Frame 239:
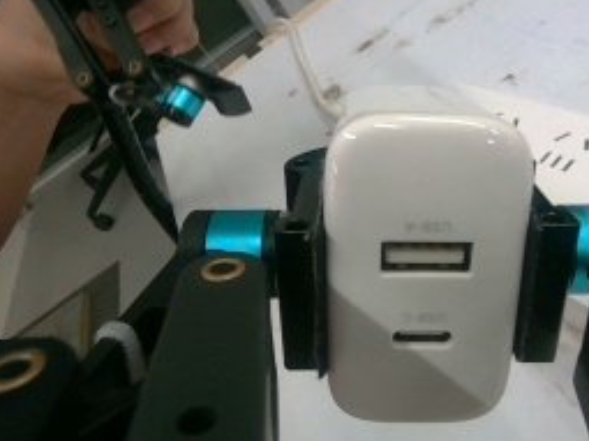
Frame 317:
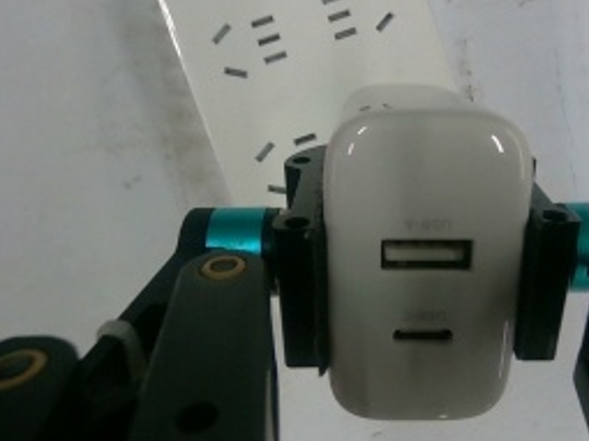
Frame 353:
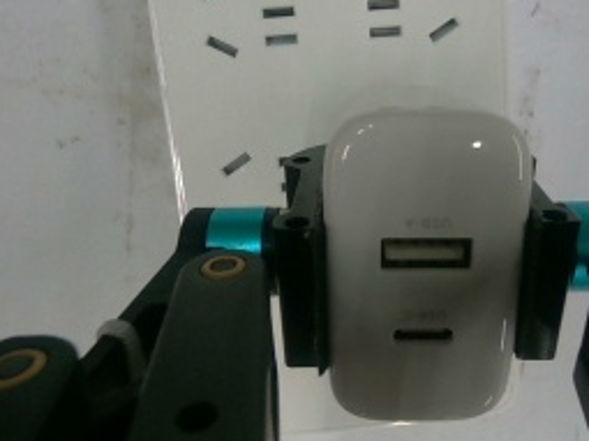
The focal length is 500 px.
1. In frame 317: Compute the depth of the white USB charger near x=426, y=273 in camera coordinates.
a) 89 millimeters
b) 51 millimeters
a)
